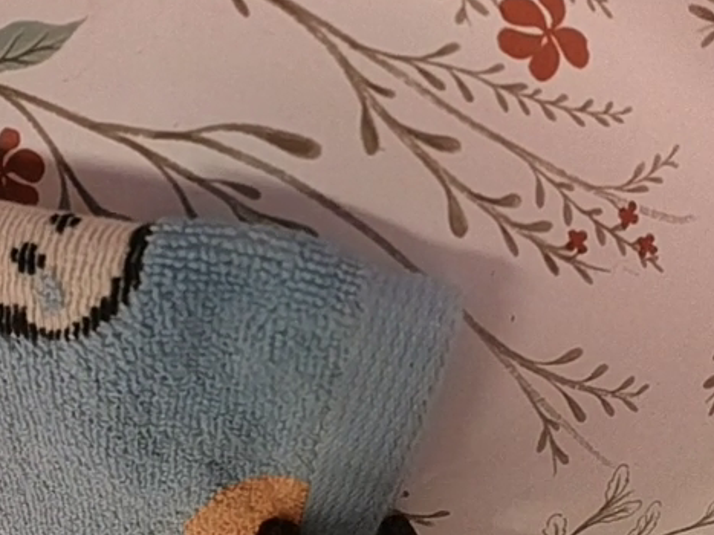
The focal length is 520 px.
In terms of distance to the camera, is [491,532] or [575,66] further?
[491,532]

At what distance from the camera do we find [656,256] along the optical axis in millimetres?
79

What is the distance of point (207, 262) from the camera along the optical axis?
0.076 metres

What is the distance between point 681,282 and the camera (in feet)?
0.264

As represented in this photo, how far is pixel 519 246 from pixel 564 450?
0.135 ft

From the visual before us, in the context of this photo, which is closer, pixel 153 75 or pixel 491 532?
pixel 153 75

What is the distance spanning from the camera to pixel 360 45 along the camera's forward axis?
0.071 m

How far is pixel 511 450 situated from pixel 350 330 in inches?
1.52

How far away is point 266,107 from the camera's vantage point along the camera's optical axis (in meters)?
0.073

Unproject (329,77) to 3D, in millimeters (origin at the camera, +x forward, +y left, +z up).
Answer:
(72, 4, 27)

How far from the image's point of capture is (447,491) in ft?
0.298

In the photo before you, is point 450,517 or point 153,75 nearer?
point 153,75

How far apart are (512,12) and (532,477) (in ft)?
0.266

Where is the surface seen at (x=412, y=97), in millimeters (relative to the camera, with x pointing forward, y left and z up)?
(73, -8, 25)

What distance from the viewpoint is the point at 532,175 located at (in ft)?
0.248

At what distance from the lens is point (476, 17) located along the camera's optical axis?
69 mm

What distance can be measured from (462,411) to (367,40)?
62mm

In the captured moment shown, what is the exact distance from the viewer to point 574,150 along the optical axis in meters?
0.075

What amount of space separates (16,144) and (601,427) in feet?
0.381

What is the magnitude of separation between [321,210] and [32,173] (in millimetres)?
49

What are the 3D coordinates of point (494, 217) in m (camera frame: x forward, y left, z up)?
(0.077, -0.021, 0.008)
